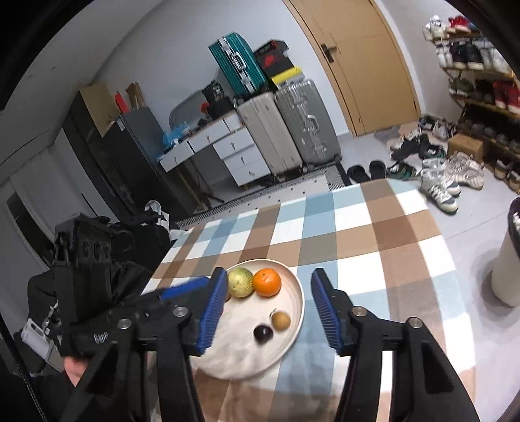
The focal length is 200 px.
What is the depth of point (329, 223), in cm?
39.2
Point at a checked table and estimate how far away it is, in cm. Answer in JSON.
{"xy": [373, 233], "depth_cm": 31.4}
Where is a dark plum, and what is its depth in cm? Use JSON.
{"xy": [263, 333], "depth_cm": 24.2}
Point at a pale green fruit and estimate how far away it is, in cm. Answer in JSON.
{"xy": [240, 281], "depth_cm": 30.6}
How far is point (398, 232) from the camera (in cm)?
28.8
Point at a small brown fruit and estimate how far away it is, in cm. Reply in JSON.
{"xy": [280, 320], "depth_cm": 24.2}
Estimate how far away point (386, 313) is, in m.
0.203
